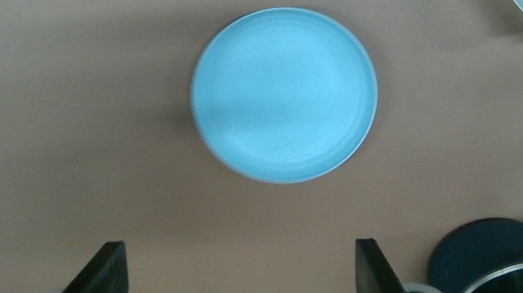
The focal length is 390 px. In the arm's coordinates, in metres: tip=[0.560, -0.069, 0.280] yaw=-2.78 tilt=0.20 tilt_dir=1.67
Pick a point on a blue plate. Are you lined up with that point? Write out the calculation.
Blue plate: at (285, 95)
Spot straight below the gripper: (268, 79)
Offset right in the image: about 0.019 m
Offset up in the image: about -0.019 m
Image right, in the arm's axes = (cos(yaw), sin(yaw)) = (cos(-2.78), sin(-2.78)) = (-0.935, -0.354)
Image up, in the arm's axes = (-sin(yaw), cos(yaw)) = (0.354, -0.935)
Move = offset right * image right + offset up * image up = 0.019 * (-0.935, -0.354) + (-0.019) * (0.354, -0.935) = (-0.024, 0.011) m
Target = tip + move = (0.560, -0.069) + (-0.024, 0.011) = (0.536, -0.058) m
Distance to move = sqrt((-0.024)^2 + 0.011^2) = 0.026 m
Lined up (within 0.02 m)? 0.026 >= 0.02, so no
